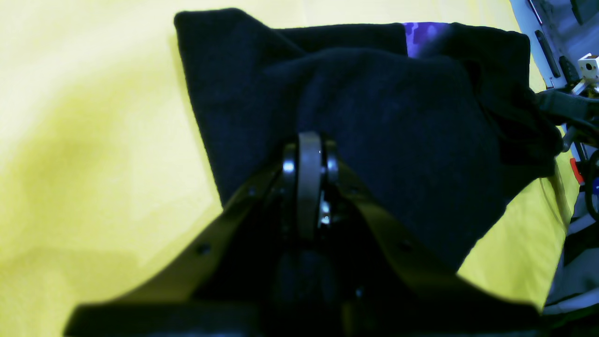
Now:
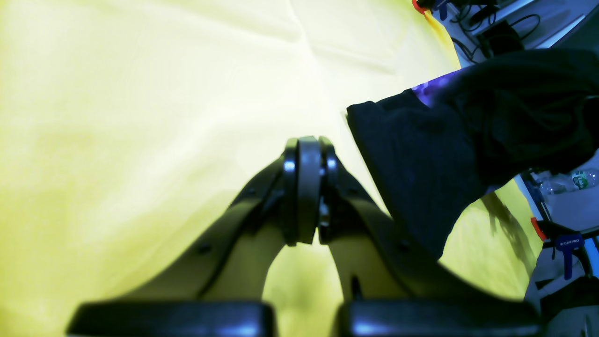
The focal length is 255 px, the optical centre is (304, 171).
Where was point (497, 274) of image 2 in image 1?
[533, 232]
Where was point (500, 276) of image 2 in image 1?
[536, 234]
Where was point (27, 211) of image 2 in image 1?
out of view
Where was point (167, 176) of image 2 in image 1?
[19, 153]
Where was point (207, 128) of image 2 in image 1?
[94, 69]
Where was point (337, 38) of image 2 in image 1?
out of view
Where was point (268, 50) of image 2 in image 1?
out of view
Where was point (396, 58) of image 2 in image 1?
out of view
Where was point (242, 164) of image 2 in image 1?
[163, 123]
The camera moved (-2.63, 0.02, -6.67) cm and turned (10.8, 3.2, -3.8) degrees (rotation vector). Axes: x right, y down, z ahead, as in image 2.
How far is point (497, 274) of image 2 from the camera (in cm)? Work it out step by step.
In image 1: (533, 232)
Lens distortion: small
Without the rotation = (533, 232) rotated by (-10.8, -3.2, 3.8) degrees = (517, 297)
Shift in y = 297 − 274 = 23 px
Pixels from centre = 297 − 171 = 126 px
Depth = (focal length × move down − pixels from centre × move ahead) ÷ shift = (255 × 0.02 − 126 × (-6.67)) ÷ 23 = (5.1 − (-840.42)) ÷ 23 = 845.52 ÷ 23 = 36.8 cm
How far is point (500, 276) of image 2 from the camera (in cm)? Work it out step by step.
In image 1: (536, 234)
Lens distortion: small
Without the rotation = (536, 234) rotated by (-10.8, -3.2, 3.8) degrees = (520, 299)
Shift in y = 299 − 276 = 23 px
Pixels from centre = 299 − 171 = 128 px
Depth = (focal length × move down − pixels from centre × move ahead) ÷ shift = (255 × 0.02 − 128 × (-6.67)) ÷ 23 = (5.1 − (-853.76)) ÷ 23 = 858.86 ÷ 23 = 37.3 cm
